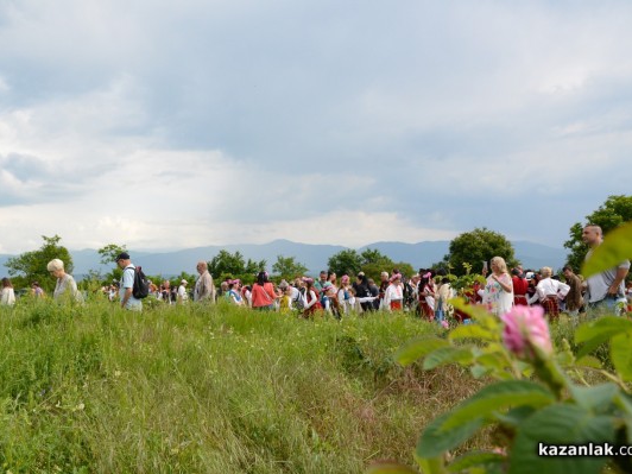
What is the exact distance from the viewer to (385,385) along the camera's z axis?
5383 mm

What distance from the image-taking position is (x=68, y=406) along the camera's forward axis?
13.0 feet

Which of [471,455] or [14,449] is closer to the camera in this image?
[471,455]

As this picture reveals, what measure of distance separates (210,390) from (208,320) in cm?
373

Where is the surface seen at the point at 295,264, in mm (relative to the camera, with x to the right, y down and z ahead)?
(-2573, 3389, 69249)

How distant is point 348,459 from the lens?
334 cm

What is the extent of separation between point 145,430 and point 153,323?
3340 millimetres

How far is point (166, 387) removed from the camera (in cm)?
454

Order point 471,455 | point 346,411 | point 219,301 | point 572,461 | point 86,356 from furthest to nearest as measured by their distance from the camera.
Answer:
point 219,301 → point 86,356 → point 346,411 → point 471,455 → point 572,461

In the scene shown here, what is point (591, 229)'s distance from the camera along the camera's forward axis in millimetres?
6848

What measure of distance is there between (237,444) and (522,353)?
3.15 meters

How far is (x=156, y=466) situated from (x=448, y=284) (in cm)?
666

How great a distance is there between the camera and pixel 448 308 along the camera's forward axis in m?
8.41

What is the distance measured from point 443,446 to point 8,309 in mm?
7214

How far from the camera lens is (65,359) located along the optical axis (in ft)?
16.2

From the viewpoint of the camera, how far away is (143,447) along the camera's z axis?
3435mm

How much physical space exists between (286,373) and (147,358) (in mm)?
1320

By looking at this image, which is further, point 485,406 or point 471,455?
point 471,455

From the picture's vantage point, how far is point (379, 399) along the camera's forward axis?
491cm

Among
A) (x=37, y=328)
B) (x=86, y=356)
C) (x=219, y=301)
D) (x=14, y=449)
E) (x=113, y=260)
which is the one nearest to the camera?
(x=14, y=449)

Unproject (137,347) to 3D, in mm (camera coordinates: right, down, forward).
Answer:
(-1758, 1087, 5508)

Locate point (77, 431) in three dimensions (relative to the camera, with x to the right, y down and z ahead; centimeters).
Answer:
(-158, 129, 371)

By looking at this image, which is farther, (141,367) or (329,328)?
(329,328)
